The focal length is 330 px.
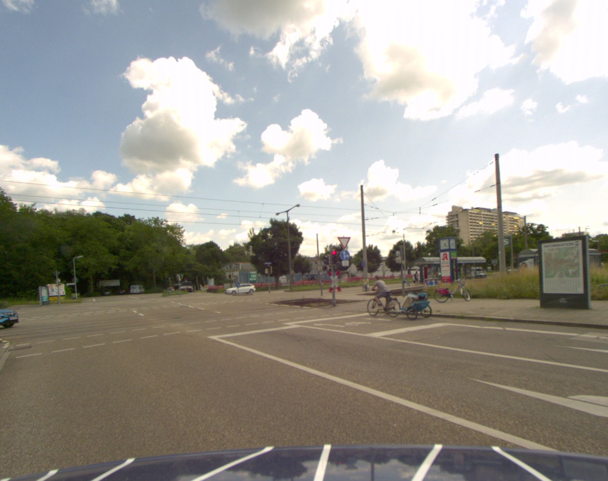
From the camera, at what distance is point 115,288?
7316cm

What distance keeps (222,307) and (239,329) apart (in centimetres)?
1192

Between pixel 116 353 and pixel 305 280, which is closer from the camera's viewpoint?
pixel 116 353

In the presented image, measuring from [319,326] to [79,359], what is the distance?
23.1 ft

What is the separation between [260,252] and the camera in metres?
54.8

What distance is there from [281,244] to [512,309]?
142 feet

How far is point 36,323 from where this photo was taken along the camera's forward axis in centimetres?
1958

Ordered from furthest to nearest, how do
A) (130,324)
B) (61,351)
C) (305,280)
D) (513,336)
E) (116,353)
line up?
(305,280), (130,324), (61,351), (116,353), (513,336)

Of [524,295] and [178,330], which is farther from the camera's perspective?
[524,295]

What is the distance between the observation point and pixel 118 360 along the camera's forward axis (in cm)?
804

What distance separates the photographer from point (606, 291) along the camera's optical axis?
37.6 feet

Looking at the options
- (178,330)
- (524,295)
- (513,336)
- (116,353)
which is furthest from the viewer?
(524,295)

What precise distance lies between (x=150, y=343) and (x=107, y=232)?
75.2 meters

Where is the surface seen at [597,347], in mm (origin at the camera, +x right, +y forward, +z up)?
(6122, 6161, -2199)

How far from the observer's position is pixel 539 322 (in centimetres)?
904

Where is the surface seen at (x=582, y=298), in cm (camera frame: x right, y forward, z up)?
(887, 963, -182)

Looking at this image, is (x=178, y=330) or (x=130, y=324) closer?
(x=178, y=330)

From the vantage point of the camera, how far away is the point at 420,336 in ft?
27.7

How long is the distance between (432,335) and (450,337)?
1.78 ft

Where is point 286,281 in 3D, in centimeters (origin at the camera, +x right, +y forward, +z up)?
(-337, 6621, -841)

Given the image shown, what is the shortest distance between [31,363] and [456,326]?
39.0 ft

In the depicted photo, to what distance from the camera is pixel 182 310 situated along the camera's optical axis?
74.6 feet

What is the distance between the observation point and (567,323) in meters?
8.47
